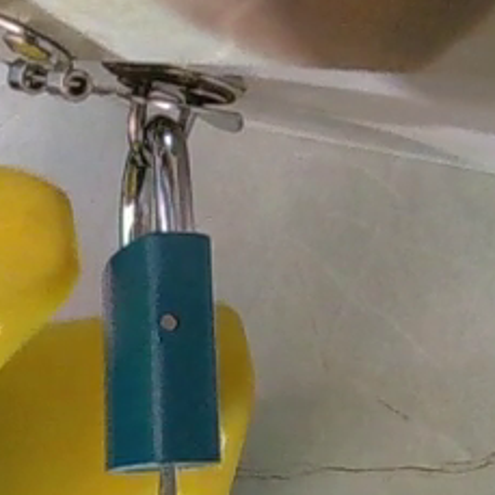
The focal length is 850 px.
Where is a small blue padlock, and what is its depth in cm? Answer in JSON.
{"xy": [161, 308], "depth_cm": 8.8}
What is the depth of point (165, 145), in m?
0.095
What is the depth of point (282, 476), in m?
0.154
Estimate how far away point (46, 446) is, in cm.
13.0
